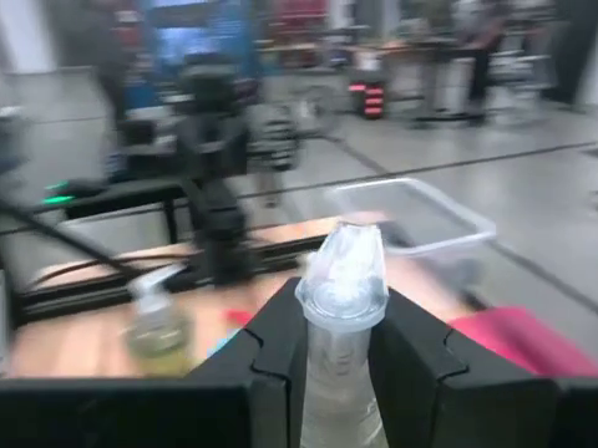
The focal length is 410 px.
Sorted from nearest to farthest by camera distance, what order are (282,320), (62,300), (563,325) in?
1. (282,320)
2. (62,300)
3. (563,325)

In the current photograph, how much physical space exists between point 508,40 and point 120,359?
5.92 m

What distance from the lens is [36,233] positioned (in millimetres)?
635

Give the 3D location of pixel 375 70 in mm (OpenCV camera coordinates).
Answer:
(1005, -2019, 5313)

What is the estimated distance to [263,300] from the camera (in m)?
0.75

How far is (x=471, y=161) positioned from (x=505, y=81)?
1827 mm

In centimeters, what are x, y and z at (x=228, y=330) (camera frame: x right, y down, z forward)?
(-11.8, 17.8, 67.8)

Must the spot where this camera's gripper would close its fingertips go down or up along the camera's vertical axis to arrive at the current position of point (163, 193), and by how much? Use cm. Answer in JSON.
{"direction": "up", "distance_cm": 10.1}

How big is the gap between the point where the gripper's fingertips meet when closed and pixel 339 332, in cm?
1.8

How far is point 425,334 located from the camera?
0.07 meters

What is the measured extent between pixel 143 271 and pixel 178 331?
38.3cm

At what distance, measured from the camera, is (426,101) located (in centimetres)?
532.6

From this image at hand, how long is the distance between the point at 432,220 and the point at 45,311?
0.71m

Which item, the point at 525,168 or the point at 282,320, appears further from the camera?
the point at 525,168

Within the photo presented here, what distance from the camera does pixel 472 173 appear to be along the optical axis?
3982 millimetres

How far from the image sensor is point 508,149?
4470mm

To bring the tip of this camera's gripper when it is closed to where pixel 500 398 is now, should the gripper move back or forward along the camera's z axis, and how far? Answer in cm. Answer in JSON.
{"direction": "back", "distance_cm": 6.4}

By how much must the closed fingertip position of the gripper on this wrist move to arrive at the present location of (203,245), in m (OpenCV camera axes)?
(-0.190, 0.023, 0.655)

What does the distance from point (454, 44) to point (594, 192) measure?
2684 millimetres

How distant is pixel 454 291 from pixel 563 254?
2.42 meters

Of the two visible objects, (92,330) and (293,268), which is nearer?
(92,330)

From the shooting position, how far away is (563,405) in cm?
3.6

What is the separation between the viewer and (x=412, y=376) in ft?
0.23

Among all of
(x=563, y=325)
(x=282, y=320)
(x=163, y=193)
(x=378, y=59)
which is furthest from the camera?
(x=378, y=59)

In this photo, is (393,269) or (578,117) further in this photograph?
(578,117)

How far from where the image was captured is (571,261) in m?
2.54

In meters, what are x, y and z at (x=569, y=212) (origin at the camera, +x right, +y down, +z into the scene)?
(2.122, -0.092, 3.161)
